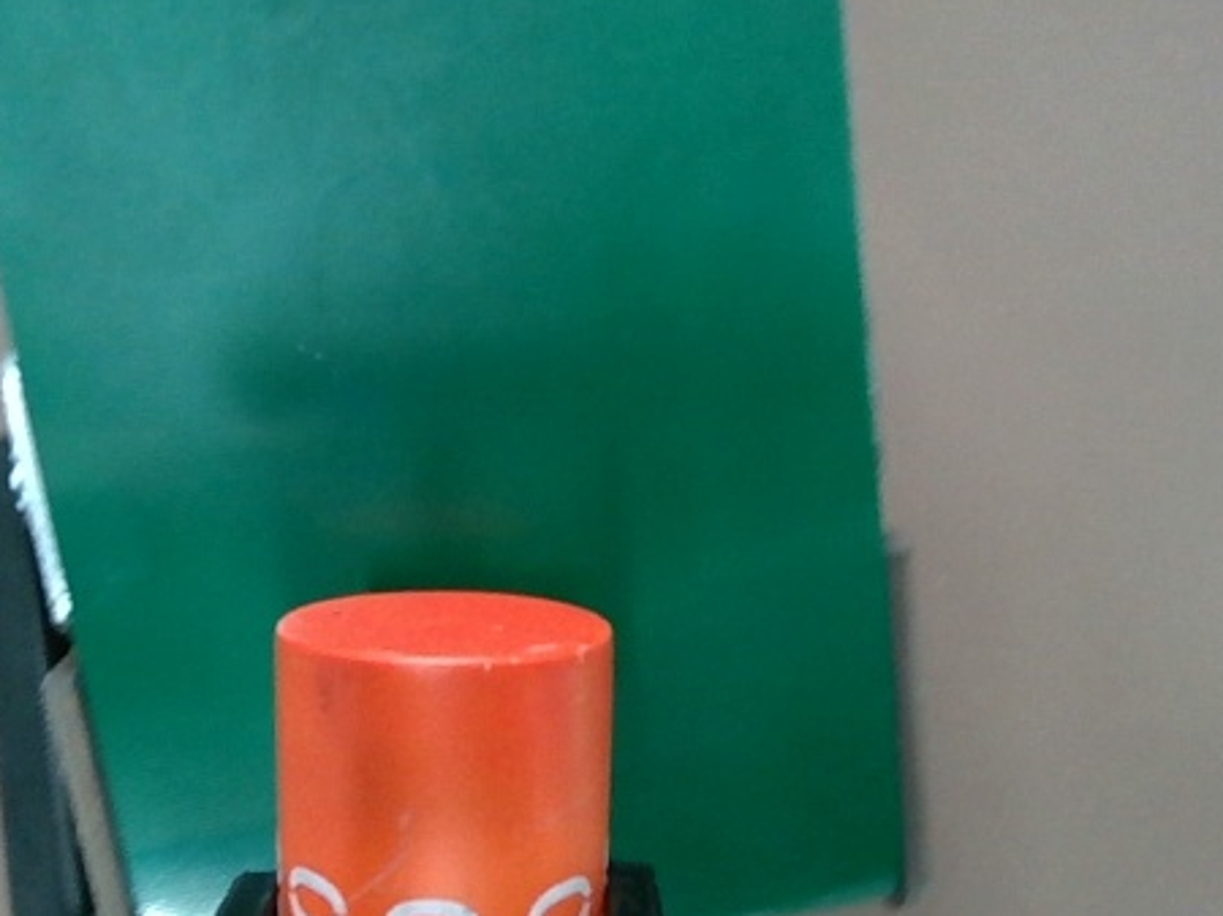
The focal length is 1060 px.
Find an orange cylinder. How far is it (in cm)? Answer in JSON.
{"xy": [444, 716], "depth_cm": 13.1}
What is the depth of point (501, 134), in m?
0.180
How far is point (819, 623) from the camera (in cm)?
20.1
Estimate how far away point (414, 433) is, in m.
0.188
